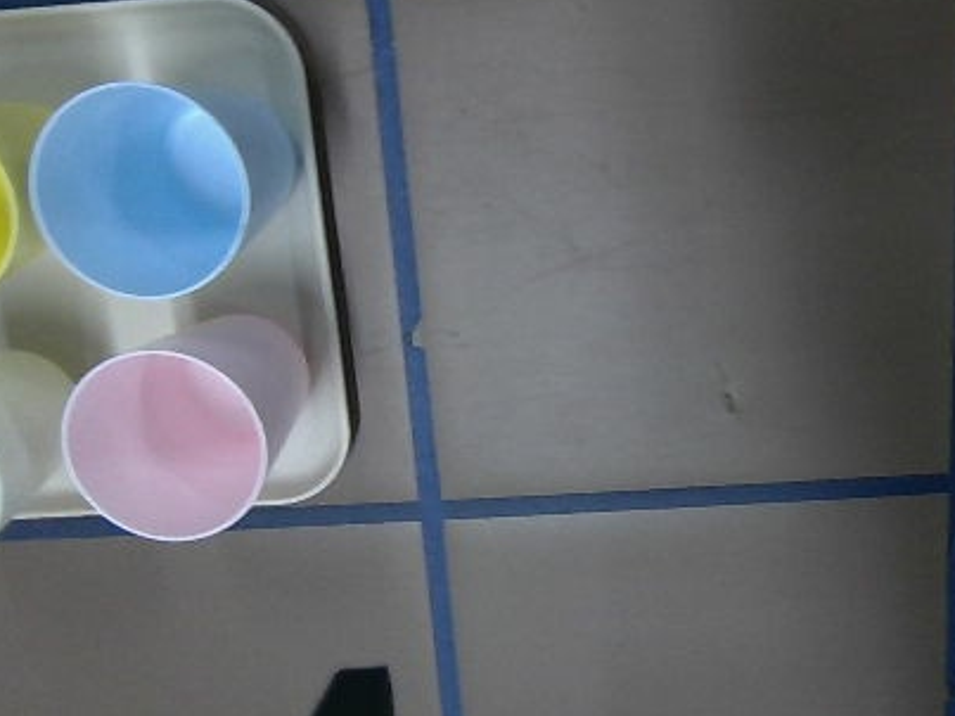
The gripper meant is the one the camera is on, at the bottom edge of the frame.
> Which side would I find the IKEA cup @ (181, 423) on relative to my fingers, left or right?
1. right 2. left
2
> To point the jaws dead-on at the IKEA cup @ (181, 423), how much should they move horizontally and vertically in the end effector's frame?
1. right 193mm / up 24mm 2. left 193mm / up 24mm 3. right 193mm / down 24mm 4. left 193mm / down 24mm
4
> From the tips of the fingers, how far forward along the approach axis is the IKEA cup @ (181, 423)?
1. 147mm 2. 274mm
2
